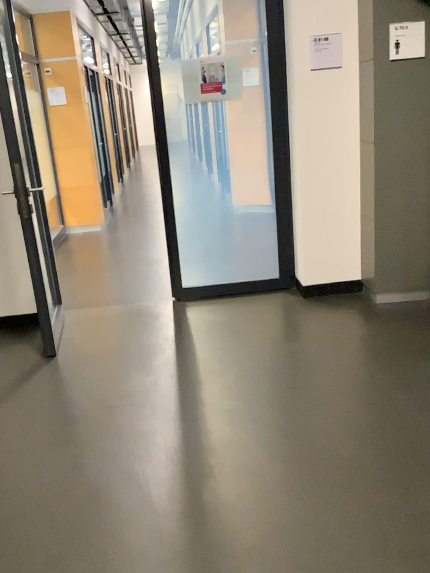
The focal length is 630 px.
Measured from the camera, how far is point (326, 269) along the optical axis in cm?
475

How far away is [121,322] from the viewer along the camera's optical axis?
447 cm

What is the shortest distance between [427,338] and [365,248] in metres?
0.93

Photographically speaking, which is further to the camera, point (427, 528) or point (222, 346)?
point (222, 346)

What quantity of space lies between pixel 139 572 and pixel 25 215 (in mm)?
2313

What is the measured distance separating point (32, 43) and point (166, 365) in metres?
2.41

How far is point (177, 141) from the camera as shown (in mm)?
4644

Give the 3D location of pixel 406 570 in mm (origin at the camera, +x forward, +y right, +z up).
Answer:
(1972, 597, -882)

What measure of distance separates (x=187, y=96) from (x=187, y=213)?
0.87 metres

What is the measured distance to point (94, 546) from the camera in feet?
7.16

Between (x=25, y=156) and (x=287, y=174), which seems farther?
(x=287, y=174)

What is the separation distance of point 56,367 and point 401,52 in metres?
2.85

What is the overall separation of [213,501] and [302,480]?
1.19 ft

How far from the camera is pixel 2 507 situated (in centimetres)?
244

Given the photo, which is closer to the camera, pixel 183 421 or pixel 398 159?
pixel 183 421

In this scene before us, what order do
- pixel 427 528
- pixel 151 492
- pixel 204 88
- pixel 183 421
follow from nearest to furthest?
pixel 427 528
pixel 151 492
pixel 183 421
pixel 204 88

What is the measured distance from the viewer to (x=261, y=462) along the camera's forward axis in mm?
2612

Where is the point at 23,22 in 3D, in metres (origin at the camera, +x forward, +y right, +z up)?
(4.17, -1.27, 1.75)

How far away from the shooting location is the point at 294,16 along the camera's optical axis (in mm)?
4145

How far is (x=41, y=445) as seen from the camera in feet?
9.50

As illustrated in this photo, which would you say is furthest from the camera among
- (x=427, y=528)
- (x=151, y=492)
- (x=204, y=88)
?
(x=204, y=88)

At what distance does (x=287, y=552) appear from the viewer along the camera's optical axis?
2.09 meters

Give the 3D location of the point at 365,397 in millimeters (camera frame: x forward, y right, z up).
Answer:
(3107, 736, -544)
